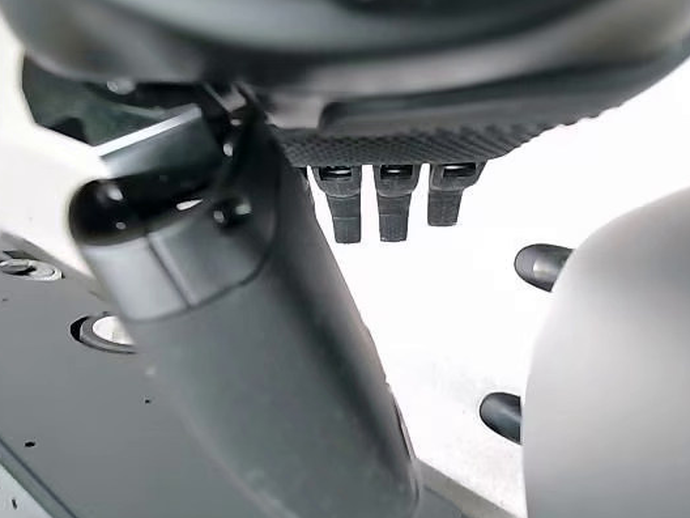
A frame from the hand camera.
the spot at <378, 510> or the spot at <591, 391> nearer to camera the spot at <378, 510>
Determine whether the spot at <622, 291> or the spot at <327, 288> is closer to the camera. the spot at <327, 288>
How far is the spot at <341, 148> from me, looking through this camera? around 8.6 cm
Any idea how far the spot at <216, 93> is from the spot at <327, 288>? around 3.4 cm
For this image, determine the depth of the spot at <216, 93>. around 5.8 cm
